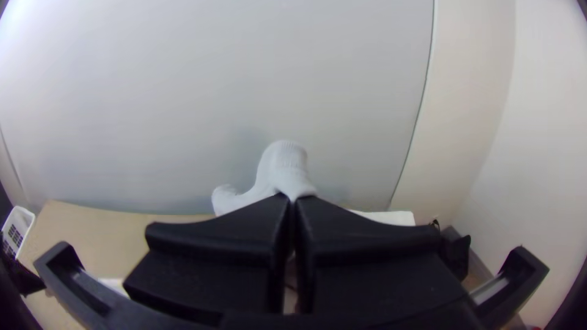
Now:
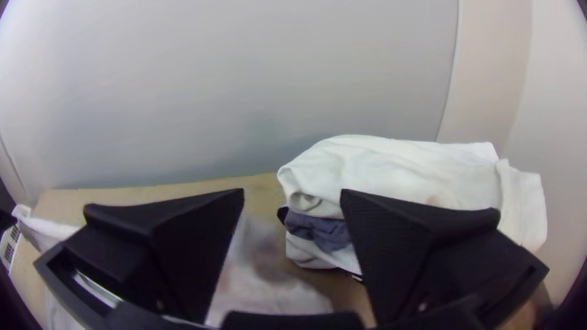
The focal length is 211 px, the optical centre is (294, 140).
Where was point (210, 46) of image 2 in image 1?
[207, 120]
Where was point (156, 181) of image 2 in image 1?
[157, 211]
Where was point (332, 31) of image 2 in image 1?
[303, 111]
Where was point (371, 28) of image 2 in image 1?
[336, 107]
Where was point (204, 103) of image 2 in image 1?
[201, 160]
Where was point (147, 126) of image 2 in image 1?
[155, 170]
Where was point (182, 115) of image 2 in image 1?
[184, 166]
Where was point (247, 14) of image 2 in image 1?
[237, 98]
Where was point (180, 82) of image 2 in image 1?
[184, 143]
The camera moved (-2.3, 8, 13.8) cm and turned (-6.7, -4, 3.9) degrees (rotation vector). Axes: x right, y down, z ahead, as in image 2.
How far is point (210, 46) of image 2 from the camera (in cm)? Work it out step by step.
In image 1: (207, 120)
Lens distortion: too large to triangulate
Depth ≈ 33.0 cm
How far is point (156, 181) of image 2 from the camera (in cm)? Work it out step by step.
In image 1: (157, 211)
Lens distortion: too large to triangulate
Depth ≈ 44.1 cm
